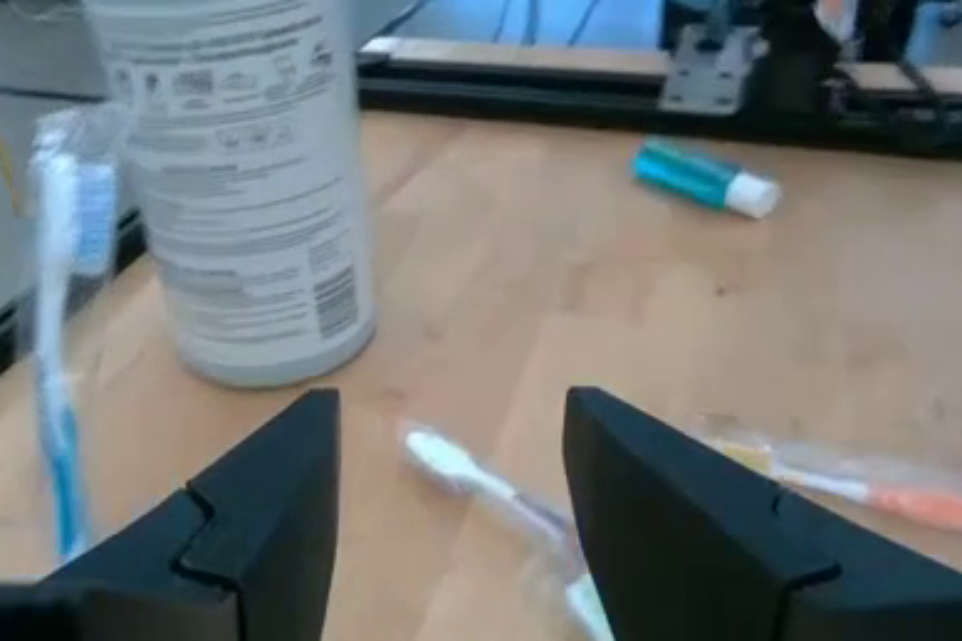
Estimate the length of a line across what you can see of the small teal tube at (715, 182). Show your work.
Physical span ≈ 8.9 cm
Edges: (637, 156), (775, 203)
Apparent span = √((775 - 637)² + (203 - 156)²) = 146 px
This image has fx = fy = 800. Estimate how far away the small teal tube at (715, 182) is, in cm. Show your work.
Distance from the camera = focal length · physical span / apparent span = 800 · 8.9 / 146 = 48.8 cm
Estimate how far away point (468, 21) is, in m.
3.415
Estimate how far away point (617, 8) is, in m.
3.521
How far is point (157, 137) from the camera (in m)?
0.315
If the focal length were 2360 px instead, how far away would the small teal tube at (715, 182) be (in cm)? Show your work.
Distance from the camera = focal length · physical span / apparent span = 2360 · 8.9 / 146 = 143.9 cm
